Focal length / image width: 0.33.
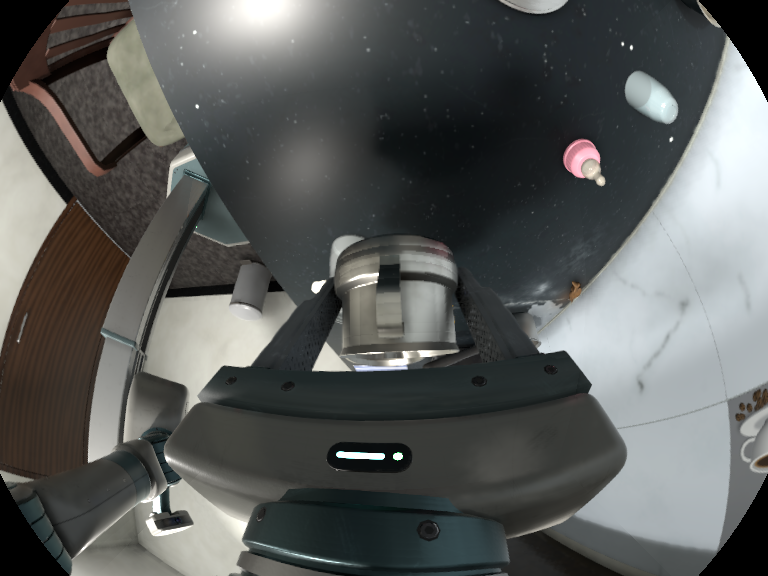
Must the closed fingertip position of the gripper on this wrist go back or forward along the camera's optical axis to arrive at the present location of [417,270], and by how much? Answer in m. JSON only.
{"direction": "back", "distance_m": 0.060}

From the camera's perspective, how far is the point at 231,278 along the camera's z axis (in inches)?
72.88

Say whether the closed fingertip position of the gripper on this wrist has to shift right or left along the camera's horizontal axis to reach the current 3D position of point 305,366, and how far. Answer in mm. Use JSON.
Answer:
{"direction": "left", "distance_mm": 52}

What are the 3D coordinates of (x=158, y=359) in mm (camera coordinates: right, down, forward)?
(-2001, 635, 1598)

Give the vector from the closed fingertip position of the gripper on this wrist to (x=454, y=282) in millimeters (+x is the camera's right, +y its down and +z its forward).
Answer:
(36, -2, -40)

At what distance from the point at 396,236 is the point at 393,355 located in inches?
4.36

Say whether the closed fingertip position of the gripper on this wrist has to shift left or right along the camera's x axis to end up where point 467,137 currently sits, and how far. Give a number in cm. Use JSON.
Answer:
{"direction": "right", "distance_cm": 6.4}

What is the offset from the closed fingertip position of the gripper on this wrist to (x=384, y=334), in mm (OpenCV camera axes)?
(-11, 24, -87)

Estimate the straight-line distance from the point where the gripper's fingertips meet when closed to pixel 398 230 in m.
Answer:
0.118

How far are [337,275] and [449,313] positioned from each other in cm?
7.8

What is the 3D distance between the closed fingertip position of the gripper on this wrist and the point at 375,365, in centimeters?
64.3

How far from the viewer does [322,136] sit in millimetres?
195

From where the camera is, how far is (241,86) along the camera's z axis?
0.464ft

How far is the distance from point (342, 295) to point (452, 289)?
3.00 inches

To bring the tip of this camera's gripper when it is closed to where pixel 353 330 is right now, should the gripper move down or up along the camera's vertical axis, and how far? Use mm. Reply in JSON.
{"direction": "down", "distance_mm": 28}

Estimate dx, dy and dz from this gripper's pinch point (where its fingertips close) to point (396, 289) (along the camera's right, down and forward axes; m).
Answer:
(-0.005, 0.003, -0.085)

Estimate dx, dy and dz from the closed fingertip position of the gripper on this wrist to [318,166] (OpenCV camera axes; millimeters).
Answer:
(-74, -115, 15)

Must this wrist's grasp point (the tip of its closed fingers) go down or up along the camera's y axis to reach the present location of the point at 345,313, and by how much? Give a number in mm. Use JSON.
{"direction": "down", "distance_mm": 18}

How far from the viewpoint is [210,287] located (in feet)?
6.321

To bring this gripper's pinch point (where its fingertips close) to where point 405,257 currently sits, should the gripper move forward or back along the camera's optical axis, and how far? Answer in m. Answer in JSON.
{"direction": "back", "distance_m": 0.060}
